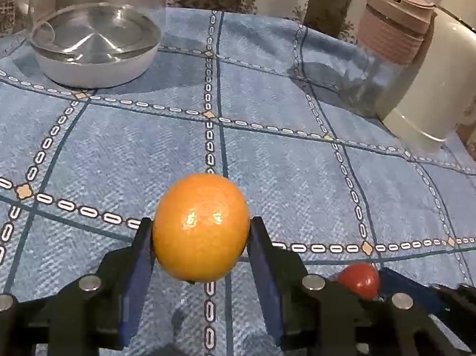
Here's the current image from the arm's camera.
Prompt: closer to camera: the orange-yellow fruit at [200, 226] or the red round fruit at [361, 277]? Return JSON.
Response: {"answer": "orange-yellow fruit"}

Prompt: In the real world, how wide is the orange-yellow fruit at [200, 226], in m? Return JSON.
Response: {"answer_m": 0.036}

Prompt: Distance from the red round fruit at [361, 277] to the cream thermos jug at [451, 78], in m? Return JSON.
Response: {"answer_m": 0.290}

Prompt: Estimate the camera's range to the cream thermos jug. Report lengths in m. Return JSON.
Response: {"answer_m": 0.271}

